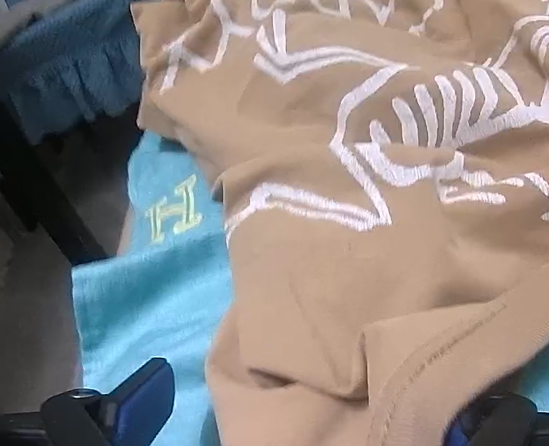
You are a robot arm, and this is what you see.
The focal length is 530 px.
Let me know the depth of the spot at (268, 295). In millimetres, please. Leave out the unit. 155
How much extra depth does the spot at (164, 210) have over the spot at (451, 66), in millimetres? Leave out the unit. 95
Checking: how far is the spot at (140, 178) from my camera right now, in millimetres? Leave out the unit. 338
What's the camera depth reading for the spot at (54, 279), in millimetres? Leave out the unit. 956
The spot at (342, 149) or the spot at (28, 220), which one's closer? spot at (342, 149)
